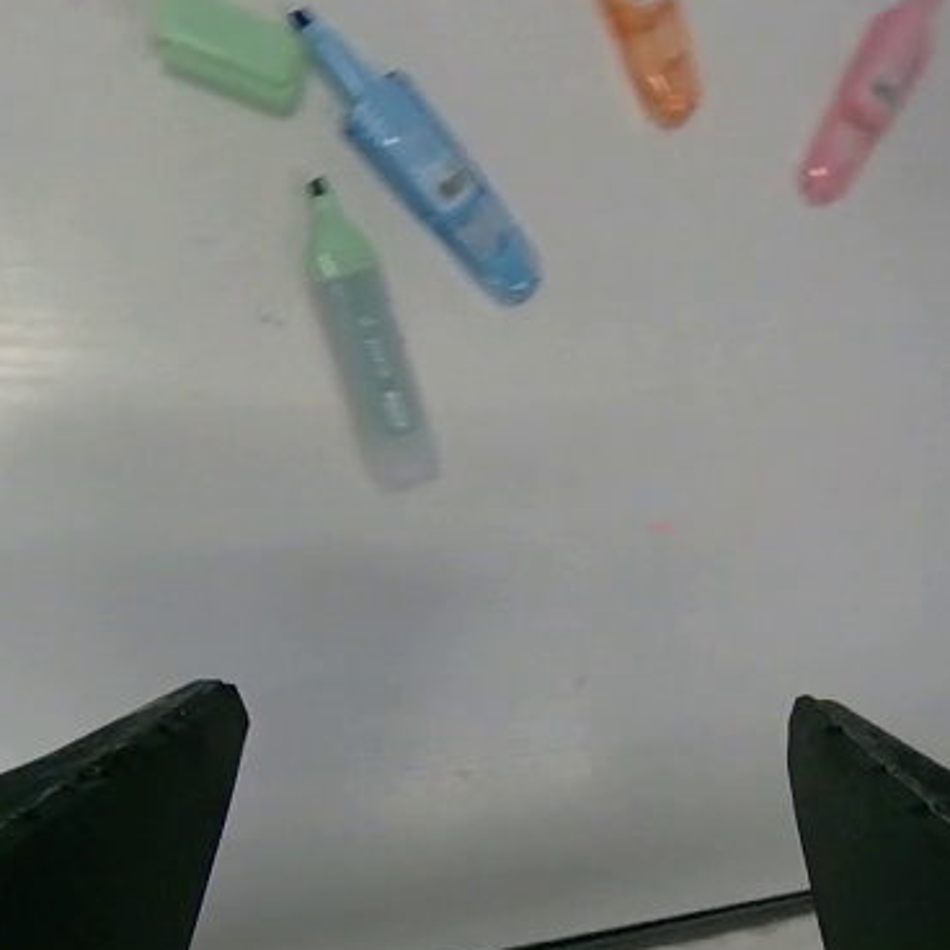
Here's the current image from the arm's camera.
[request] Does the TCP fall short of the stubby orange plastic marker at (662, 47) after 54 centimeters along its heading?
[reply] nope
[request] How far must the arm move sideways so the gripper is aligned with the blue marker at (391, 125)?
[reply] left by 4.7 centimeters
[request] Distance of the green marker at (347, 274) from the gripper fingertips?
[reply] roughly 22.5 centimeters
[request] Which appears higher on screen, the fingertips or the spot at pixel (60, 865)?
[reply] the fingertips
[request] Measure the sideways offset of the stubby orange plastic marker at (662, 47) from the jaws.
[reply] right by 4.4 centimeters
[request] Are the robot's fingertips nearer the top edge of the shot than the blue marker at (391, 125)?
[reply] nope
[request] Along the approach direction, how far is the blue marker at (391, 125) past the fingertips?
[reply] roughly 24.3 centimeters
